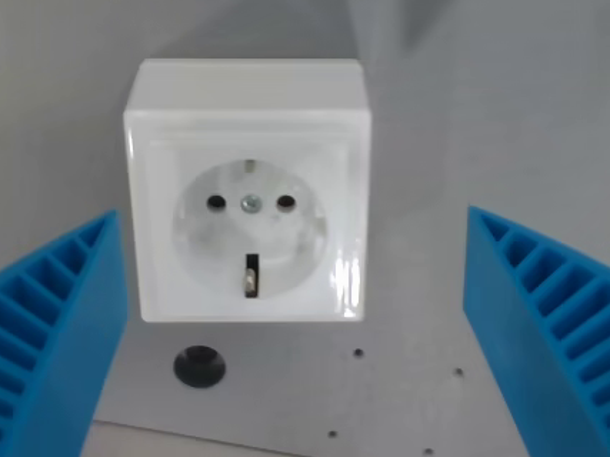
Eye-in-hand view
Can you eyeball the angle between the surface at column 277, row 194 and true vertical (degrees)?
74 degrees

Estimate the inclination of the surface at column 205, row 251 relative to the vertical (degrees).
40 degrees

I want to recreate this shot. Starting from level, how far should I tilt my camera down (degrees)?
63 degrees

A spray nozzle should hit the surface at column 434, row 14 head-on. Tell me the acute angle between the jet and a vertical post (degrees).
0 degrees

